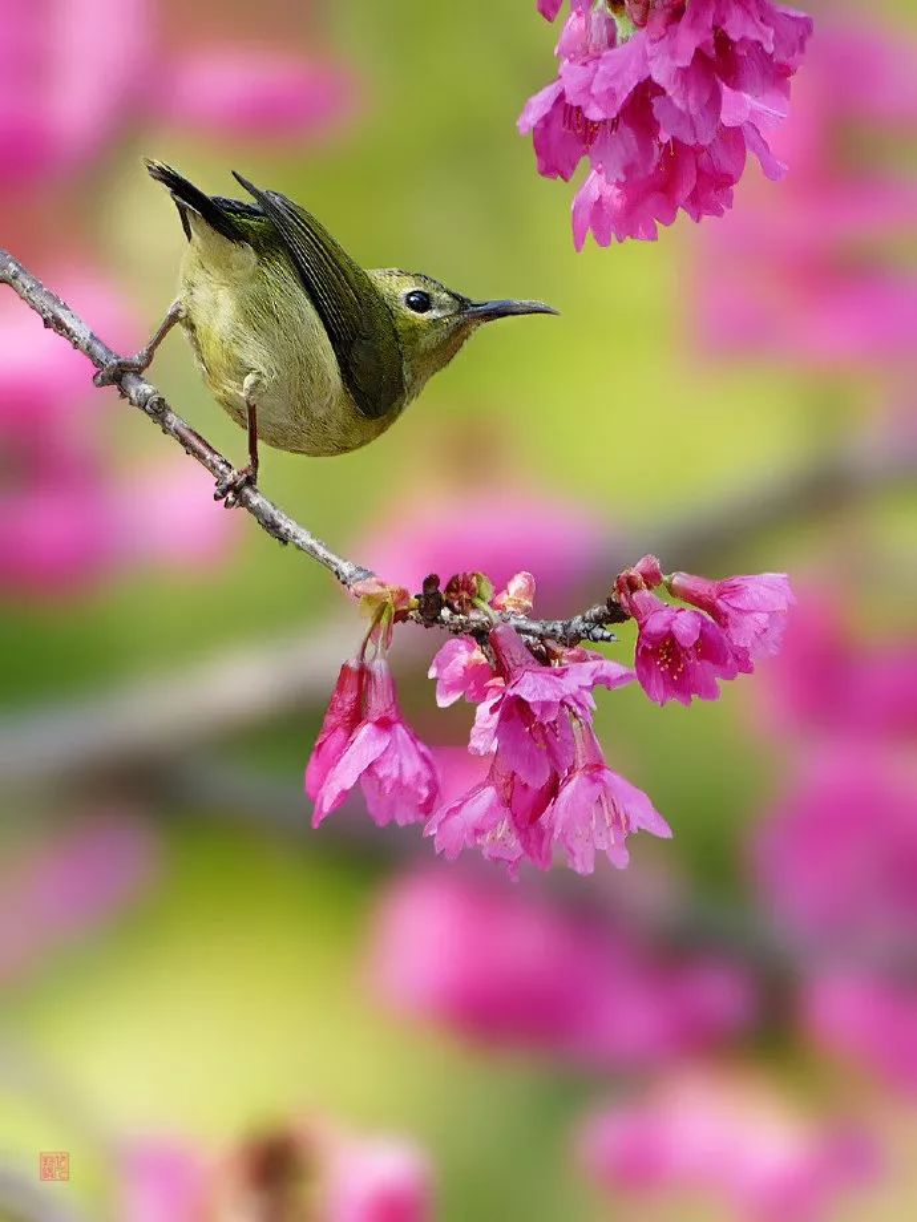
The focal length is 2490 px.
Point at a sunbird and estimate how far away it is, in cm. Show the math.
Position in the image: (305, 324)
Edges: (181, 272), (428, 376)
Size in pixels = sqrt((428 - 181)^2 + (376 - 272)^2) = 268 px
Actual size ≈ 5.2 cm
Depth = focal length * actual size / size in pixels = 2490 * 5.2 / 268 = 48.3 cm
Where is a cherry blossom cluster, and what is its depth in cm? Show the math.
Position in the image: (533, 712)
Edges: (310, 792), (784, 620)
Size in pixels = sqrt((784 - 310)^2 + (792 - 620)^2) = 504 px
Actual size ≈ 7.7 cm
Depth = focal length * actual size / size in pixels = 2490 * 7.7 / 504 = 38.0 cm
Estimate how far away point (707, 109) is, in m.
0.37
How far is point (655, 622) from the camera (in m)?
0.37
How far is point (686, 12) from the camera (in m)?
0.36
